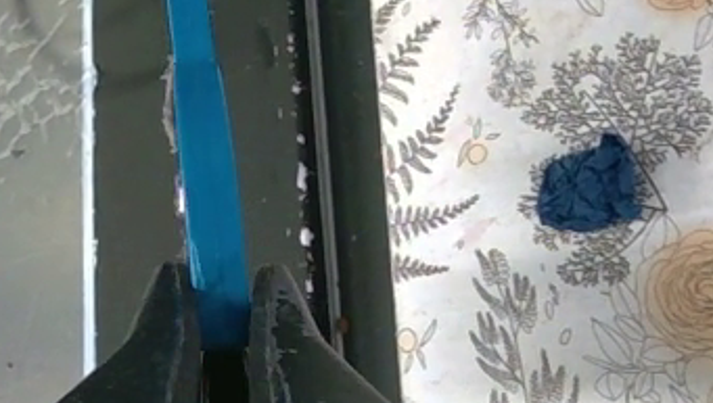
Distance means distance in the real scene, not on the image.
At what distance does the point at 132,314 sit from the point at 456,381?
15.8 centimetres

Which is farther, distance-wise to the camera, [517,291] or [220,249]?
[517,291]

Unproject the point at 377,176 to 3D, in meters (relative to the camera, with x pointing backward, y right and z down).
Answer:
(-0.363, 0.007, -0.010)

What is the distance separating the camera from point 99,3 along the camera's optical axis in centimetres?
45.3

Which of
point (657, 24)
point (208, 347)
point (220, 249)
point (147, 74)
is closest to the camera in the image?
point (208, 347)

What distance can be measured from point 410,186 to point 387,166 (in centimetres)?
1.3

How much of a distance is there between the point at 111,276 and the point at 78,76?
110 mm

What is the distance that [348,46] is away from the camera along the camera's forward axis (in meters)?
0.379

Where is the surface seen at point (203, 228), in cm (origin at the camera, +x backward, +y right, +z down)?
(-12.7, -2.2, 0.4)

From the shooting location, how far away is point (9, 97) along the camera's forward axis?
18.95 inches

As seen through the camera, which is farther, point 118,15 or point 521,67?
point 118,15

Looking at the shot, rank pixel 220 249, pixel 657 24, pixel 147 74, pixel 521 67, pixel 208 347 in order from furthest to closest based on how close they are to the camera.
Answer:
pixel 147 74 → pixel 521 67 → pixel 657 24 → pixel 220 249 → pixel 208 347

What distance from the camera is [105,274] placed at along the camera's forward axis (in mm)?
421

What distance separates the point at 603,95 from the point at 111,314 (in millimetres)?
237

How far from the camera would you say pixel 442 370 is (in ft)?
1.096

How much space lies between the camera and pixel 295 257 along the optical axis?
37.1 cm

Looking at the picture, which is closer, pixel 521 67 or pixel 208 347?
pixel 208 347

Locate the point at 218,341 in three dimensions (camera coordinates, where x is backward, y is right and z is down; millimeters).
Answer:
(-104, -16, 16)

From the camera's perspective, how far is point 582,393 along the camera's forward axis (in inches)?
12.19

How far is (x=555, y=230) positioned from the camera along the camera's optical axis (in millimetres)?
314

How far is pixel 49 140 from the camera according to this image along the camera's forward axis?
0.457 meters

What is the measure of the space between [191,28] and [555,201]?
19.2 centimetres

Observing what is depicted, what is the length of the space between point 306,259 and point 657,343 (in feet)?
0.444
